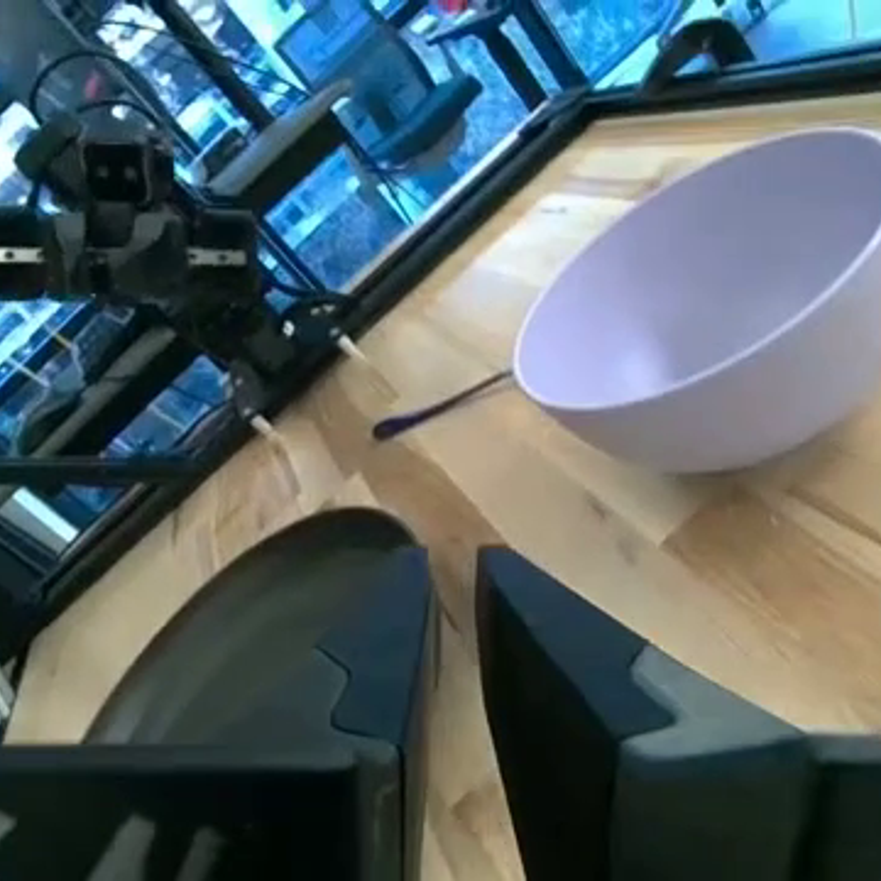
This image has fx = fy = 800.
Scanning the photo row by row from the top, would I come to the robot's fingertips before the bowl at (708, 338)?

No.

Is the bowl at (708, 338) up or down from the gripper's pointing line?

Move down.

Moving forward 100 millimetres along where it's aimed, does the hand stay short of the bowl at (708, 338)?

yes

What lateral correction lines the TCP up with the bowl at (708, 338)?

135 millimetres to the right or so.

